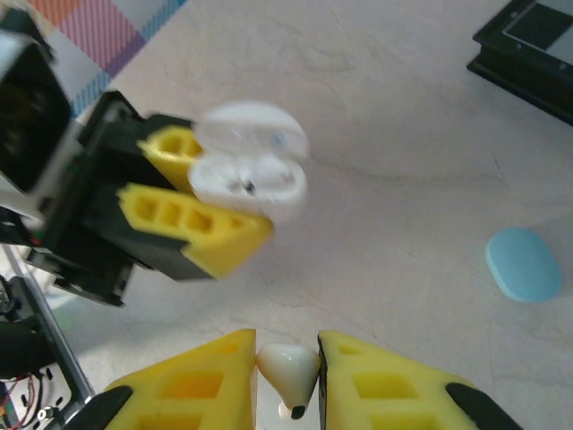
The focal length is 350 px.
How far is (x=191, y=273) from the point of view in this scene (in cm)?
16.3

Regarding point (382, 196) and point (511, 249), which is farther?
point (382, 196)

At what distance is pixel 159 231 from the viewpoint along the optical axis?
0.467ft

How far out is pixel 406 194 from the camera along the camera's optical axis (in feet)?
1.117

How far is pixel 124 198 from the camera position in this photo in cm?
14.7

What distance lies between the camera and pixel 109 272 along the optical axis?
17.4 cm

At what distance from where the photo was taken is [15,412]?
0.391 meters

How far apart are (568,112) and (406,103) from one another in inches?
5.52

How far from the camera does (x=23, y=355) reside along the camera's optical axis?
15.33 inches

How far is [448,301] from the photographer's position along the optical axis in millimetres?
298

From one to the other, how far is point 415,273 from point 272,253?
5.51 inches

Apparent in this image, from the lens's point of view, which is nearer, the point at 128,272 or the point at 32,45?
the point at 32,45

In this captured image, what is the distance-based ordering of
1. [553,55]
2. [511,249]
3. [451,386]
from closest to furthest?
[451,386]
[511,249]
[553,55]

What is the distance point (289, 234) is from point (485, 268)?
0.594 feet

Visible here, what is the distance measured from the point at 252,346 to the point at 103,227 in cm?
9.4

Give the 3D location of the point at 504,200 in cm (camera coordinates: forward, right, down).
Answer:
(31.0, 19.8, -1.4)

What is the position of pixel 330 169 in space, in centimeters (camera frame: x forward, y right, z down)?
(37.5, 5.2, -5.0)

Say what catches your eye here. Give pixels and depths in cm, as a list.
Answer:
- blue case [524, 262]: 26.8 cm
